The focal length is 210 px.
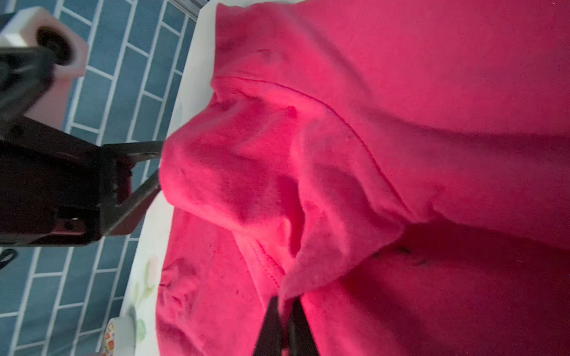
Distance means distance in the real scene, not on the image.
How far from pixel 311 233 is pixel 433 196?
5.7 centimetres

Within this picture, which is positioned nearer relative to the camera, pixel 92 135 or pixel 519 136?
pixel 519 136

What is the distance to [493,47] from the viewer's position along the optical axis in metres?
0.09

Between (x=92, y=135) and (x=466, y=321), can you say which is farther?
(x=92, y=135)

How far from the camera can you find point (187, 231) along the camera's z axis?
24.1 cm

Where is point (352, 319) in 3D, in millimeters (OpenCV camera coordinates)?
(33, 64, 103)

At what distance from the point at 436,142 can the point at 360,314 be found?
0.08 m

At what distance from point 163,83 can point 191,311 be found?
0.41 m

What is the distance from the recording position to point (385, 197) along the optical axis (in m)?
0.10

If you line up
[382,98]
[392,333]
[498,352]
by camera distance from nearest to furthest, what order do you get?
[498,352]
[392,333]
[382,98]

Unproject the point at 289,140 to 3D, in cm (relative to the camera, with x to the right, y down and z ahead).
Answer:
(0.3, -2.4, 14.6)

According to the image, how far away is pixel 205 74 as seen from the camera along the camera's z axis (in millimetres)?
312

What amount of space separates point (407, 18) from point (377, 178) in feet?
0.26

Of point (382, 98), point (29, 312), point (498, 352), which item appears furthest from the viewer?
point (29, 312)

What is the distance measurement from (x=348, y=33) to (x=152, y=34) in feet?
1.40

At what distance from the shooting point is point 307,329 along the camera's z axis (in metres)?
0.07

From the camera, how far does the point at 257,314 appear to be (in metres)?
0.15

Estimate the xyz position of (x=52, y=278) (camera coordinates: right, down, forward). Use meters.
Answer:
(-0.415, 0.168, 0.371)

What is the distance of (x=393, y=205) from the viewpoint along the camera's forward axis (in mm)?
97

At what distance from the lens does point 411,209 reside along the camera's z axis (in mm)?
94

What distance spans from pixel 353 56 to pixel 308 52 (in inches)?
1.37

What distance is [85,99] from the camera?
35.7cm

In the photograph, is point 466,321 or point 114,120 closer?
point 466,321
